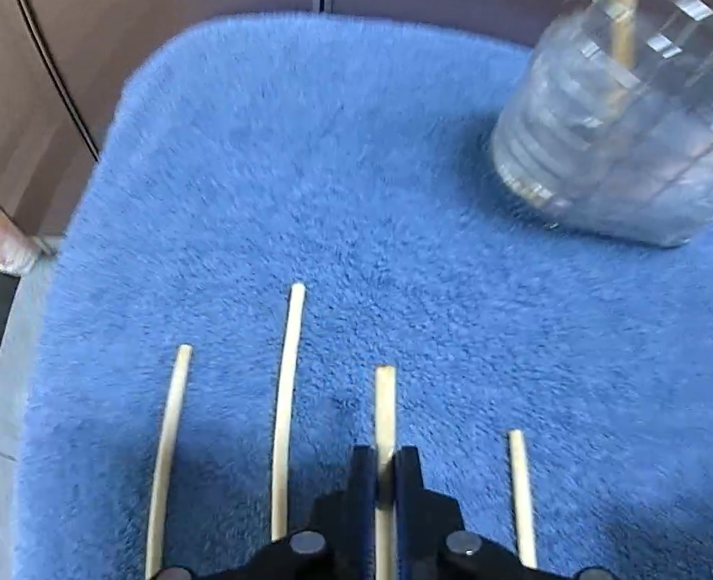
What's the distance from my viewpoint to the spot at pixel (x=307, y=426), in centimeters?
Answer:
15.7 cm from the camera.
what depth is the spot at pixel (x=81, y=506) at
I need it in centimeters.
Answer:
That's 13.4 cm.
Estimate the real-world distance between the spot at pixel (x=322, y=480) and the spot at pixel (x=81, y=506). I need it in centimeters.
Answer:
10.4 cm or so.
Is the spot at pixel (x=293, y=93) at a shallower depth than the spot at pixel (x=167, y=229)?
Answer:
No.
Measure the spot at pixel (x=293, y=93) to the spot at pixel (x=427, y=473), straight line. I need it in centimeters.
Answer:
~20.5 cm
How far from the camera would you say the spot at pixel (x=322, y=480) is, in centimeters?
Answer:
Roughly 14.9 cm.
How far does the spot at pixel (x=427, y=473) lie from the point of view of this shot, in centimeters?
Answer:
About 15.2 cm.
